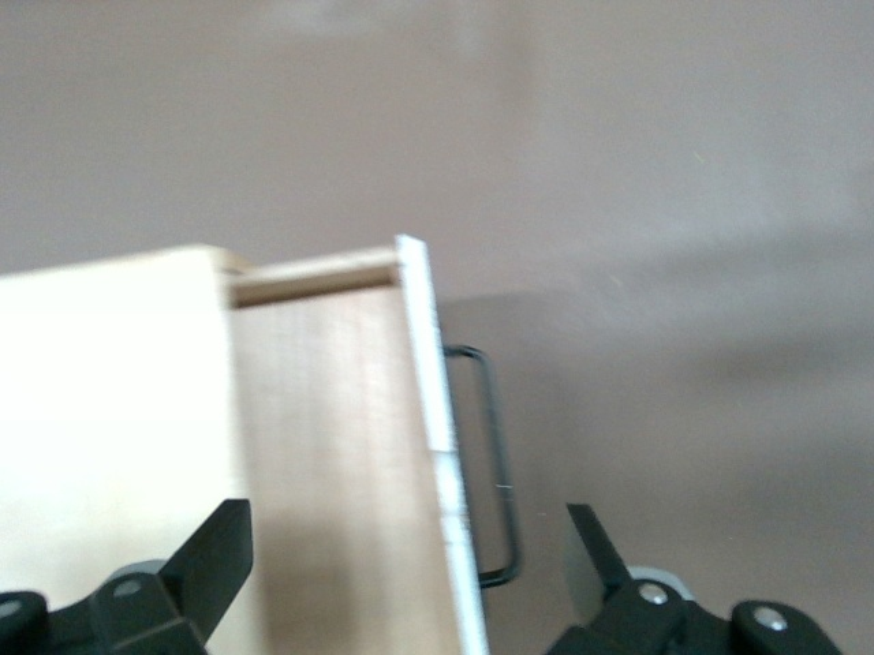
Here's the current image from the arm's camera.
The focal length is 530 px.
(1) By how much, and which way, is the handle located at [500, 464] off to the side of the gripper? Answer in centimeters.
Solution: 6.7 centimeters right
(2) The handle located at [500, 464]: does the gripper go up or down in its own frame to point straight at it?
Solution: down
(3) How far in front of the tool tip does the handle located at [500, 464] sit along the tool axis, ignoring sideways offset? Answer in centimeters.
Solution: roughly 34.2 centimeters
